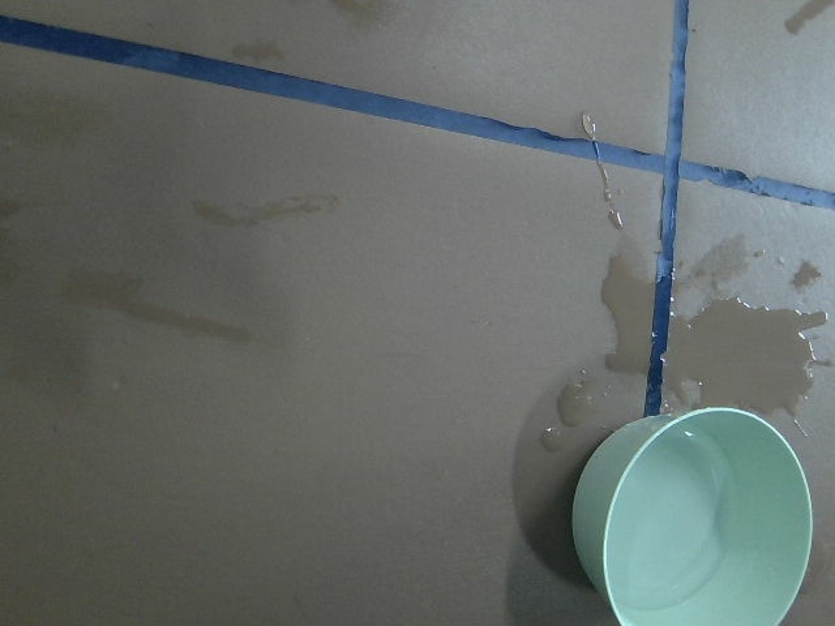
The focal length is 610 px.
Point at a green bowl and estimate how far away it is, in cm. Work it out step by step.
Pixel: (692, 522)
Edges: (573, 517), (810, 517)
Size in the image = 810 - 573 = 237 px
True size ≈ 11.8 cm
Distance = focal length × true size / size in the image = 610 × 11.8 / 237 = 30.4 cm
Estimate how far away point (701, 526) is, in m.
0.319
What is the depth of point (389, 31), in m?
0.278
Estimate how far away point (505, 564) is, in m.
0.295
